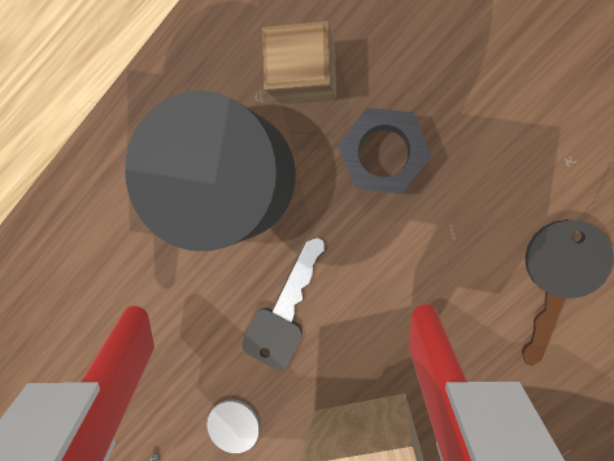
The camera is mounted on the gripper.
With the block at (299, 62) set to zero depth, the coin at (233, 426) sits at 1.5 inches.
The cube at (364, 444) is at a depth of 5.4 inches.
Of the cap at (208, 172) and the key at (279, 320), the camera is closer to the cap.
Seen from the camera, the nut at (384, 124) lies at a depth of 5.6 inches.
